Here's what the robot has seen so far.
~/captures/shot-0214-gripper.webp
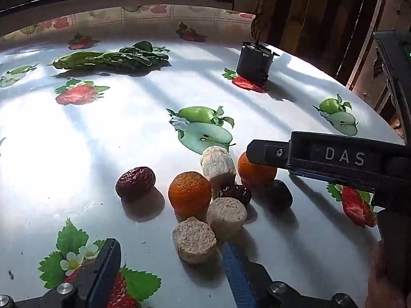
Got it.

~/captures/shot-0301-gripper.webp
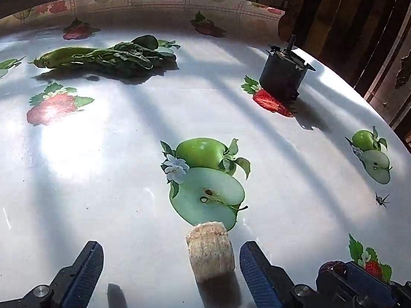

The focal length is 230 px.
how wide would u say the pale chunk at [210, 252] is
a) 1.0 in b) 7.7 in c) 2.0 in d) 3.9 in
a

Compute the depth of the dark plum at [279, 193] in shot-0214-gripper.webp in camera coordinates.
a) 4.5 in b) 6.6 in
b

